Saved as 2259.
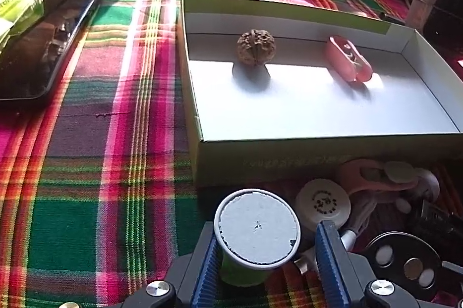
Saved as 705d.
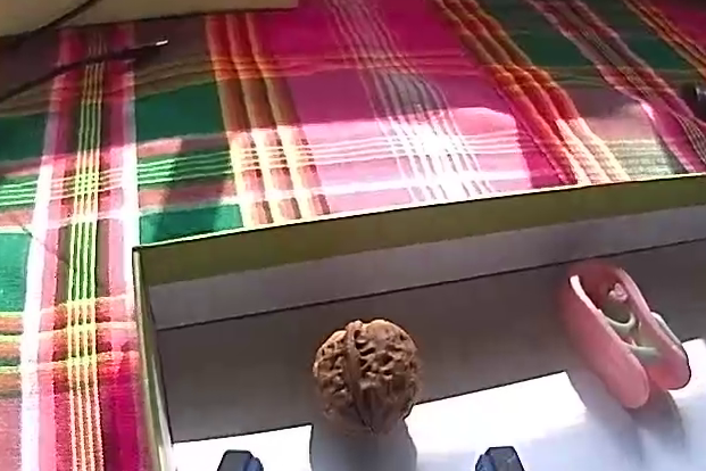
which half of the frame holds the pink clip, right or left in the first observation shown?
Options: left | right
right
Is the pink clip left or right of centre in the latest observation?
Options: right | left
right
